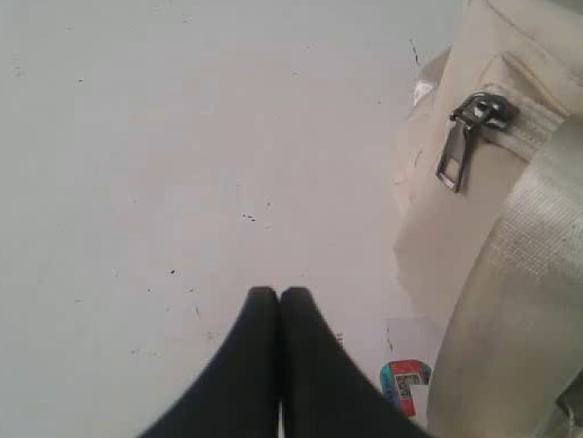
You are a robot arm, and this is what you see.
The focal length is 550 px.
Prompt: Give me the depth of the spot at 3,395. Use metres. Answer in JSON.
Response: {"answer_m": 0.236}

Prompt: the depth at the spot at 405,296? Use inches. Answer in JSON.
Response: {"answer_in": 10.7}

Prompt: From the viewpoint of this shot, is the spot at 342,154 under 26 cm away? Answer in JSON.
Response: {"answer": false}

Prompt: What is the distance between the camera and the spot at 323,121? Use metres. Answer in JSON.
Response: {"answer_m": 0.377}

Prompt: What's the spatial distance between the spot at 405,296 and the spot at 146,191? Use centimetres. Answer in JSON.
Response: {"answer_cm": 16.0}

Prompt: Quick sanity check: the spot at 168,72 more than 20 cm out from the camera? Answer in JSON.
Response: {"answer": true}

